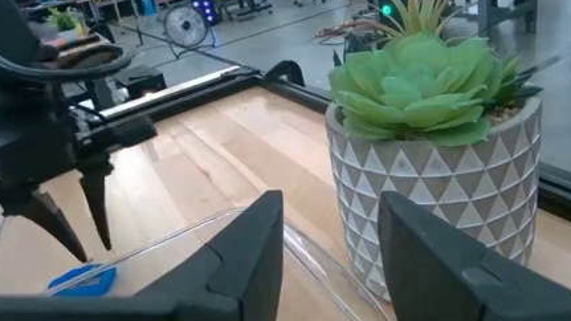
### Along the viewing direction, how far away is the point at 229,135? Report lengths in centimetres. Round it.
It's about 63 cm away.

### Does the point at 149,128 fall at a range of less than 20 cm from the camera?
Nope

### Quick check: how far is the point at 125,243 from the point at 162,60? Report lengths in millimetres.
Just about 3469 mm.

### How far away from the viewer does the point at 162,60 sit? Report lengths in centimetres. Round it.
Somewhere near 365 cm.

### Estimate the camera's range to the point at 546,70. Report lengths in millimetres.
Looks like 2697 mm.

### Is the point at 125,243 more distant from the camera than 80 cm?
Nope

